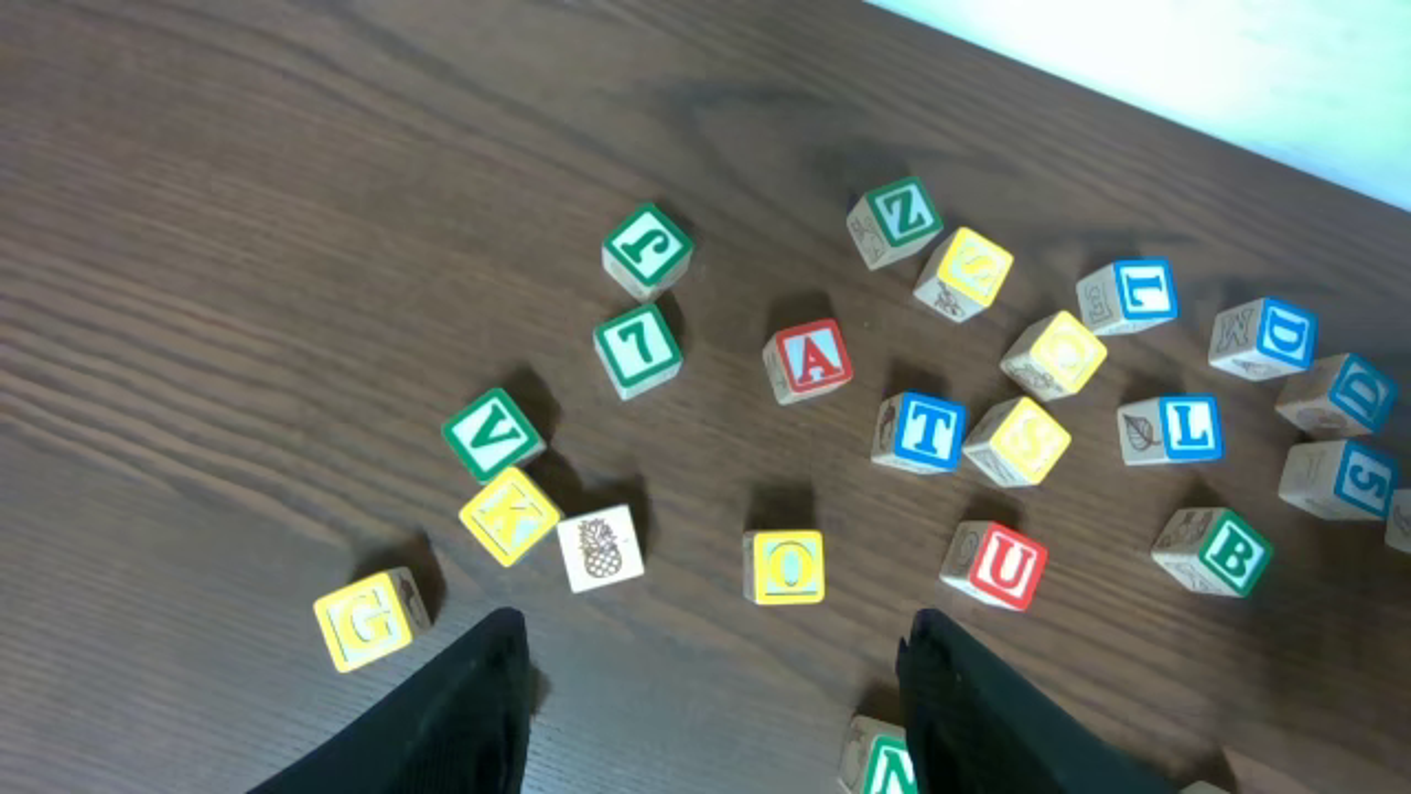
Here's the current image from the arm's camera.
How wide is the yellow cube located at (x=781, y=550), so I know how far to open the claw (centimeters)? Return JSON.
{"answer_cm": 3.3}
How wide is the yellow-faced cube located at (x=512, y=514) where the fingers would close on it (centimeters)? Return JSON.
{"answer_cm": 3.1}
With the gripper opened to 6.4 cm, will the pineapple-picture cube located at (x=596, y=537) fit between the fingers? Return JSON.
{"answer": true}
